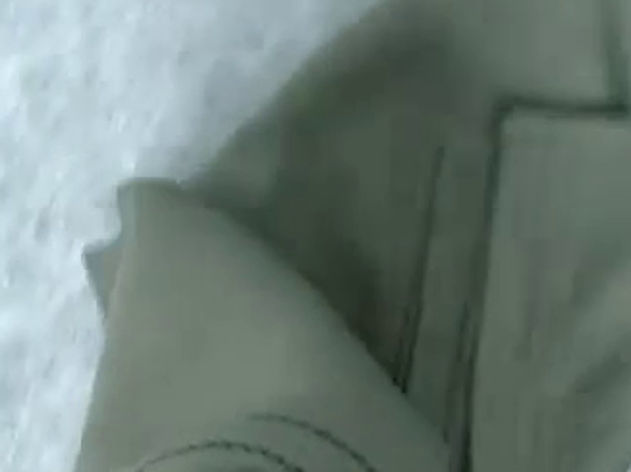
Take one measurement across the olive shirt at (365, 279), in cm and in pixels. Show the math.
Real size: about 12.6 cm
Opposite edges: (210, 166), (624, 469)
Size in the image = sqrt((624 - 210)^2 + (469 - 166)^2) = 513 px
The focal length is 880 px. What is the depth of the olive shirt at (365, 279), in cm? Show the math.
Depth = focal length * real size / size in the image = 880 * 12.6 / 513 = 21.6 cm
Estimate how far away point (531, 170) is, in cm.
20.5
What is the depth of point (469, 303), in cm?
21.1
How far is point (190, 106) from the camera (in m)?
0.228
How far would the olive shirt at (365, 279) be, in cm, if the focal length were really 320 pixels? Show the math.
Depth = focal length * real size / size in the image = 320 * 12.6 / 513 = 7.9 cm
